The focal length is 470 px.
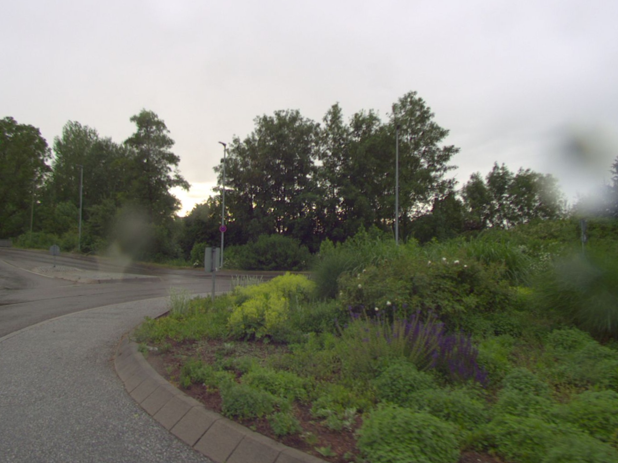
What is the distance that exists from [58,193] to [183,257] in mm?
41182

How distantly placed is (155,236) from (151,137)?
883cm

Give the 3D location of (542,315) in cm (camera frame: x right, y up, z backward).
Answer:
(352, -124, -758)

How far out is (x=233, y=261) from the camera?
30.9 m

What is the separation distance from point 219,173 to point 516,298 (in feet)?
102

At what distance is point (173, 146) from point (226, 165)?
17.9 ft

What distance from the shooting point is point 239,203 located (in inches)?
1334

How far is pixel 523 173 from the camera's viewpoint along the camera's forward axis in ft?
146

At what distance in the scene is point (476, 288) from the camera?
6614mm

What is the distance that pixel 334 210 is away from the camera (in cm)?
3068

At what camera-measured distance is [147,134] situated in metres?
36.9

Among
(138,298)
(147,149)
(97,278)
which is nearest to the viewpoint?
(138,298)

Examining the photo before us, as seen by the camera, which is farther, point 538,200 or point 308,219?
point 538,200

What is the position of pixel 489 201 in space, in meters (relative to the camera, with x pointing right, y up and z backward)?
(15.56, 2.57, -42.51)

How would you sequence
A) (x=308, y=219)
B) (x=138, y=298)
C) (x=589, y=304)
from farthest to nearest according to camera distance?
(x=308, y=219) > (x=138, y=298) > (x=589, y=304)

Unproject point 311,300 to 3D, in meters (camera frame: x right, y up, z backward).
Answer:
(0.04, -1.45, -10.25)

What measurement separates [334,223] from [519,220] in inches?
762

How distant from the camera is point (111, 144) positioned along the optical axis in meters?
67.9

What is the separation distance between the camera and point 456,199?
3247cm

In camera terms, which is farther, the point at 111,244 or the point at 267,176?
the point at 111,244

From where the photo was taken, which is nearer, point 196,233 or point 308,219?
point 308,219

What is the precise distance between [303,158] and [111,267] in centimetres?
1617

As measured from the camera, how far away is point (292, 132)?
107 ft
